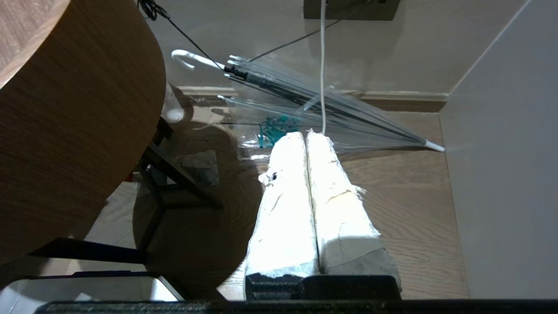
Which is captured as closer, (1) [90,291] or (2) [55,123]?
(2) [55,123]

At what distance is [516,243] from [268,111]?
0.55m

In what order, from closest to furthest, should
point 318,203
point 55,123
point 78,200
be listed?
point 318,203 < point 55,123 < point 78,200

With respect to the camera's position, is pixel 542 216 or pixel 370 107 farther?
pixel 370 107

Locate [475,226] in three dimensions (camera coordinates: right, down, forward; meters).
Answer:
(0.452, 0.150, 0.627)

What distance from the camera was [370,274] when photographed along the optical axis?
0.222 ft

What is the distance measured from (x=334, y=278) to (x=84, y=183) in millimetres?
287

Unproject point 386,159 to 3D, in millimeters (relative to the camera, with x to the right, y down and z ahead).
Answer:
(300, -1, 772)

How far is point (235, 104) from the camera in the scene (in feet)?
2.22

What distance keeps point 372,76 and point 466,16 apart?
0.752 feet

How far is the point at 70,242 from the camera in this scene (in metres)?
0.45

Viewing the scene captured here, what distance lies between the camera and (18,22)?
0.21 metres

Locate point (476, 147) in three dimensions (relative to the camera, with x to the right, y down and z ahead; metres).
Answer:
(0.456, -0.028, 0.631)

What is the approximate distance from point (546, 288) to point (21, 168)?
0.69 metres

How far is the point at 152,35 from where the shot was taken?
34.9cm

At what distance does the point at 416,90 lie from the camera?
0.76 metres

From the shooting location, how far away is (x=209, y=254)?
2.323 feet

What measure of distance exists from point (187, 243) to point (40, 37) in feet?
2.01

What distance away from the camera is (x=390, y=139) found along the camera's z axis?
0.74 metres

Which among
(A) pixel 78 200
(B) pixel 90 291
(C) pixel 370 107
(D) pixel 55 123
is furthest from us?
(C) pixel 370 107

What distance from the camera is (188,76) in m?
0.76

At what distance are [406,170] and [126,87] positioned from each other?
70.3 centimetres

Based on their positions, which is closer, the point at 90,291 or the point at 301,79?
the point at 90,291
